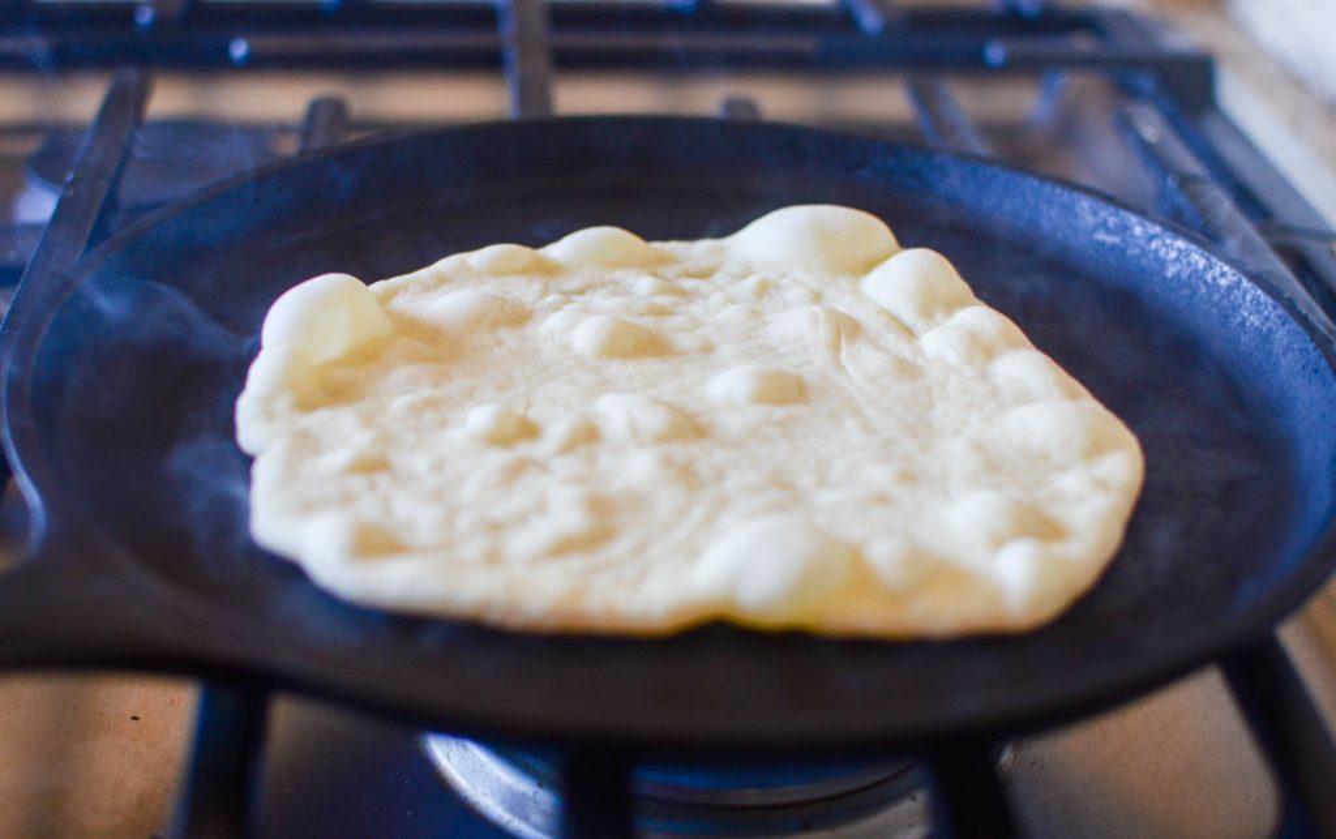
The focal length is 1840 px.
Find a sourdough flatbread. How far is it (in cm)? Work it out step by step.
Position in the image: (684, 440)
Endpoints: (236, 420), (1138, 459)
Size in pixels = √((1138 − 236)² + (459 − 420)²) = 903 px
Physical size ≈ 18.0 cm
Depth = focal length × physical size ÷ size in pixels = 1840 × 18.0 ÷ 903 = 36.7 cm
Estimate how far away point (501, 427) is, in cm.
36.3
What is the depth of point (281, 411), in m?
0.369
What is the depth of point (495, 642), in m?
0.326
